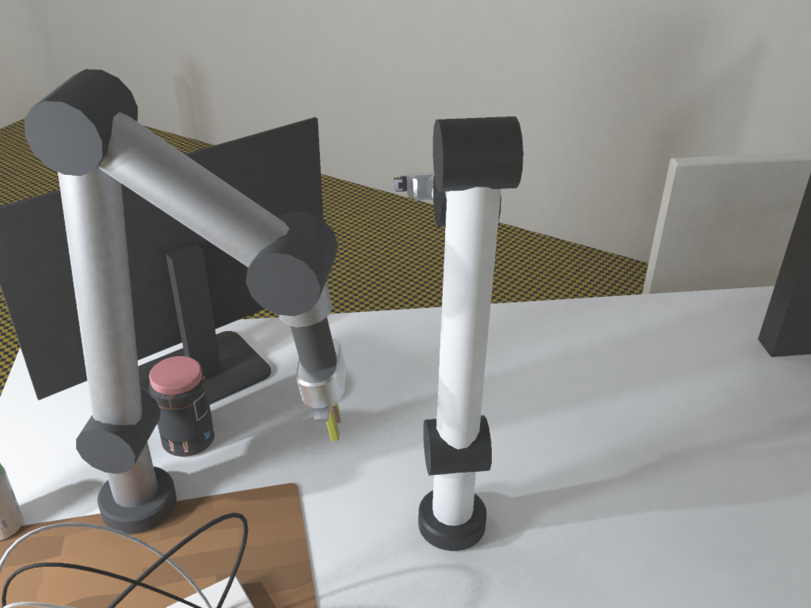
Quick one: depth of the point at 249,327?
Around 170 cm
Could you tell me how far apart the point at 245,306 and the jar near 182,406 really are?
Around 28 cm
How far apart are the point at 105,521 and the point at 63,165 in real space, point to point?
Around 60 cm
what is distance of the jar near 182,406 to the camera
Around 134 cm
